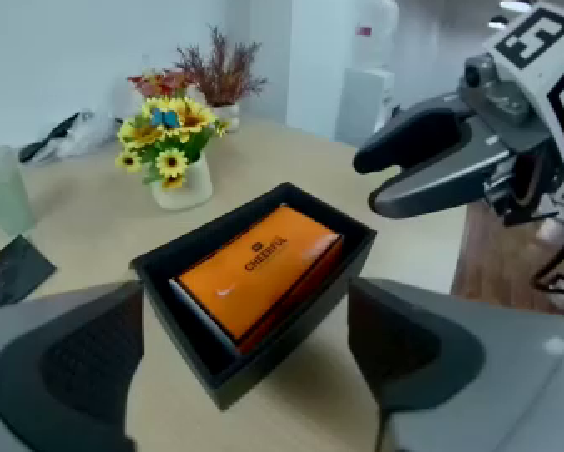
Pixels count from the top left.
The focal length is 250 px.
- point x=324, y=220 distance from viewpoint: 292 mm
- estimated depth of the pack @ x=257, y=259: 236 mm
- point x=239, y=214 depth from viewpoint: 274 mm
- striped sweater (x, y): striped sweater not found
